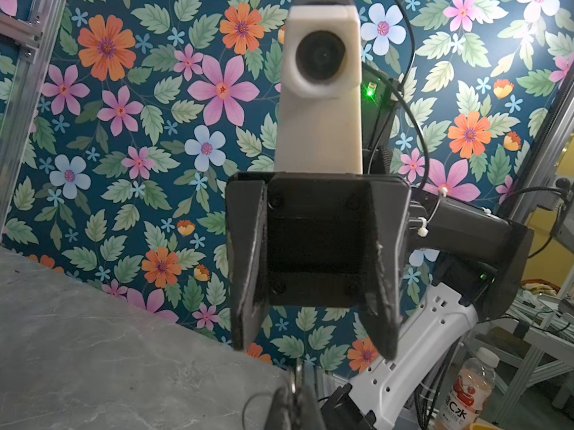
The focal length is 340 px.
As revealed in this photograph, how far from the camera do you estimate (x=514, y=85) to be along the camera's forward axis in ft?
2.178

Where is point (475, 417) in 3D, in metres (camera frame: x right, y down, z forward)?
(0.388, 0.389, 0.686)

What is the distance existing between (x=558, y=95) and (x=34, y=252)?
1149 millimetres

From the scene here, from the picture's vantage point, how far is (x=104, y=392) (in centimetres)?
49.7

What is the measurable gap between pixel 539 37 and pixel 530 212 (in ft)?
1.059

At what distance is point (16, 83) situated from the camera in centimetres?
68.8

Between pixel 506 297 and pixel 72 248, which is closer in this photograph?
pixel 506 297

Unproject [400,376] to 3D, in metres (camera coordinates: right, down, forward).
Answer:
(0.147, 0.196, 0.436)

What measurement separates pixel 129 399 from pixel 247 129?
0.489m

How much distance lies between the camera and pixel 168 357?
24.06 inches

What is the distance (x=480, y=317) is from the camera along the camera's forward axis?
439 mm

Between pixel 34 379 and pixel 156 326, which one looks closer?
pixel 34 379

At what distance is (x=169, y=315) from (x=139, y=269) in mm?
119

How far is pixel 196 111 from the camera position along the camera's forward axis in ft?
2.328

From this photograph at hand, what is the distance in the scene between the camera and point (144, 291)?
2.546 feet

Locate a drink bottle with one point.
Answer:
[464, 402]

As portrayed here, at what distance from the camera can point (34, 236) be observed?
0.764 m

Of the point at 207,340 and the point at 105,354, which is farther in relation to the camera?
the point at 207,340
